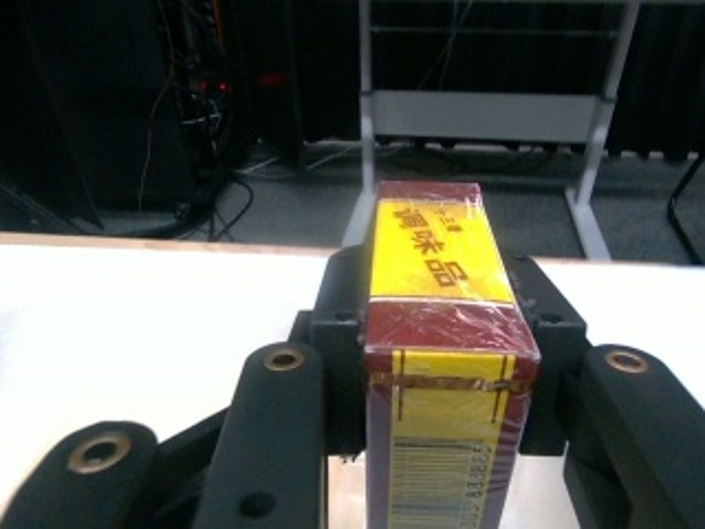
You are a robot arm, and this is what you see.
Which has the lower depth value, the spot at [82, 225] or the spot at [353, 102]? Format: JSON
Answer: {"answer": "spot at [82, 225]"}
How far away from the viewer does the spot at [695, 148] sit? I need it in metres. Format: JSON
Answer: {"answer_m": 1.96}
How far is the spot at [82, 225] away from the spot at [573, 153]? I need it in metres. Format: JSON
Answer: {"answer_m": 1.92}
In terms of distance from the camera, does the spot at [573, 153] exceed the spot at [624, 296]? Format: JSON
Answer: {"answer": true}
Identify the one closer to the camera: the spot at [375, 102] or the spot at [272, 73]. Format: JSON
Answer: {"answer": "spot at [375, 102]"}
